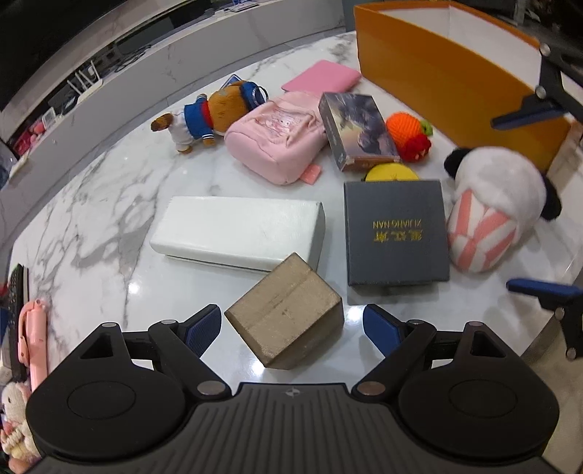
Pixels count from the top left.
- Measure the straight-line distance from the orange storage box at (448, 72) to the small brown cardboard cube at (286, 315).
[1] 15 in [2] 11 in
- 2
- What distance separates the orange storage box at (448, 72) from the camera?
[1] 8 in [2] 13 in
- 1
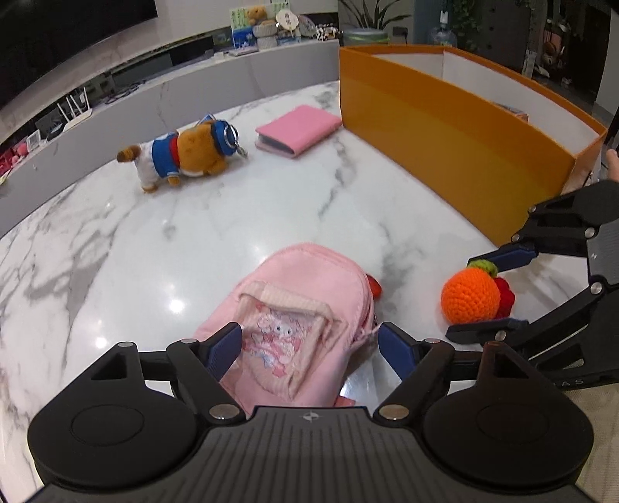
- Measure the straight-line distance from the pink pouch at (302, 310) to the spot at pixel (159, 106).
[1] 63 in [2] 122 in
- 1
- What distance separates the spot at pixel (246, 151) from the camera?
[1] 9 in [2] 14 in
- 2
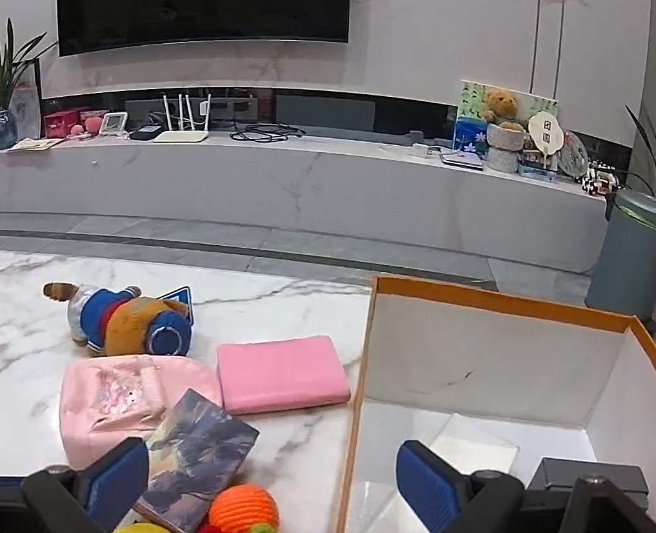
- Measure the straight-line distance from the orange box at (476, 370) to the picture box at (197, 458).
[1] 31 in [2] 13 in [3] 9 in [4] 20 in
- 3
- What distance separates the crocheted orange toy at (242, 512) from the camera?
[1] 4 in [2] 43 in [3] 10 in [4] 20 in
- 3
